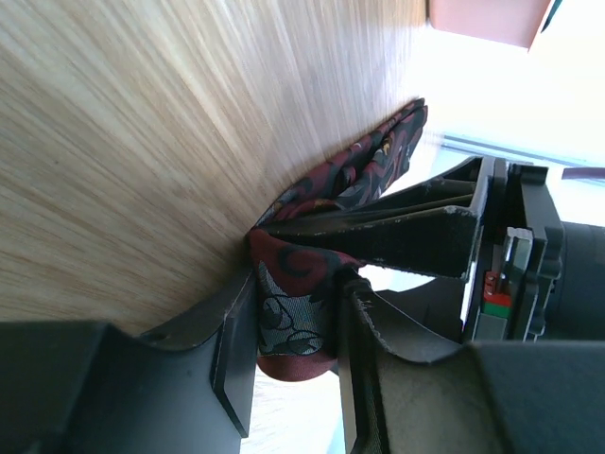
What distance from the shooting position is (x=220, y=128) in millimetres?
108

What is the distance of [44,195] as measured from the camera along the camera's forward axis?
2.68 inches

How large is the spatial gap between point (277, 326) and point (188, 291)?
3.1 cm

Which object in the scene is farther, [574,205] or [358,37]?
[574,205]

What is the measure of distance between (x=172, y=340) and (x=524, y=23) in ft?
1.008

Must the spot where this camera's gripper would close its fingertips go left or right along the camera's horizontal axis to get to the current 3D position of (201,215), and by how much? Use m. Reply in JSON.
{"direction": "left", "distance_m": 0.028}

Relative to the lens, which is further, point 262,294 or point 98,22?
point 262,294

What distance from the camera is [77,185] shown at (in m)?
0.073

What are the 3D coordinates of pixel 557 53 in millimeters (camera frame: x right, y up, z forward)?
(383, 262, 554)

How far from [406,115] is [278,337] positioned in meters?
0.257

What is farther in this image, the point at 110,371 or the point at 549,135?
the point at 549,135

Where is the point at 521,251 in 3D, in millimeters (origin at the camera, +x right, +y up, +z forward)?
(63, -7, 106)

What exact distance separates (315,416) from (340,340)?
1.096 ft

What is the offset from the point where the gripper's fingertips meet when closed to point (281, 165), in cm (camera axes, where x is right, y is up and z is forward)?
(-0.6, 4.3, 0.2)

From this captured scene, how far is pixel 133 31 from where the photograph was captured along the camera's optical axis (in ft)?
0.242

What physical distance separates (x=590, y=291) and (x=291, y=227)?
0.102 metres

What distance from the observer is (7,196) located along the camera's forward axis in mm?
62

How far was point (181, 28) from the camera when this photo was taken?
85 millimetres

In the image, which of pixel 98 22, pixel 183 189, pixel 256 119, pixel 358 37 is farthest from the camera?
pixel 358 37

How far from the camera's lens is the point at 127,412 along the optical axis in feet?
0.142

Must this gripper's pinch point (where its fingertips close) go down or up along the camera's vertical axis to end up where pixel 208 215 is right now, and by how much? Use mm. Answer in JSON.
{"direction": "up", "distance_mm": 22}

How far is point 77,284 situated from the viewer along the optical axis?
8.0cm

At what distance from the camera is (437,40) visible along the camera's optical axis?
375 millimetres

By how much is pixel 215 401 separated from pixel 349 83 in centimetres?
16.6

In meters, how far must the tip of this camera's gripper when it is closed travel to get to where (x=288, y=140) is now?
0.053

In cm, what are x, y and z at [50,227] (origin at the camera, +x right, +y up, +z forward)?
(-4.9, 0.0, 7.1)

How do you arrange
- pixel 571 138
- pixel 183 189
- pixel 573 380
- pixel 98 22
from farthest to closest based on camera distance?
pixel 571 138, pixel 183 189, pixel 98 22, pixel 573 380
